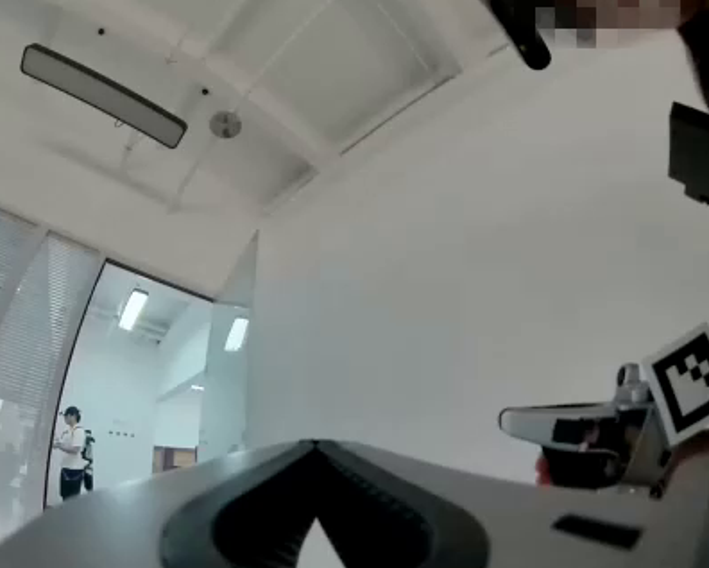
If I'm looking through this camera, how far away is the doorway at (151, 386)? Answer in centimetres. 385.5 cm
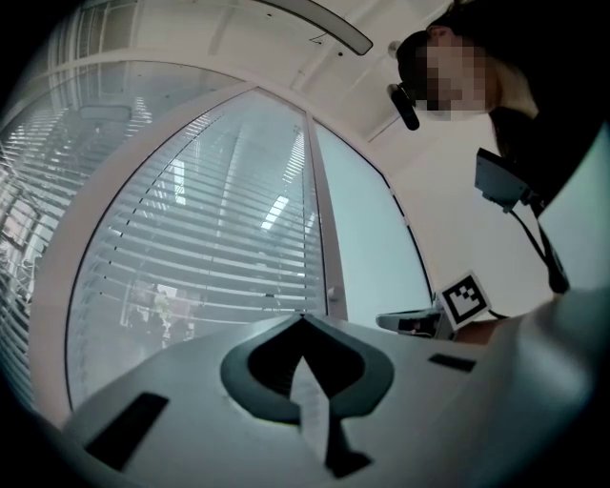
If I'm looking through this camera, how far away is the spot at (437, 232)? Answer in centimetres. 100.2 cm
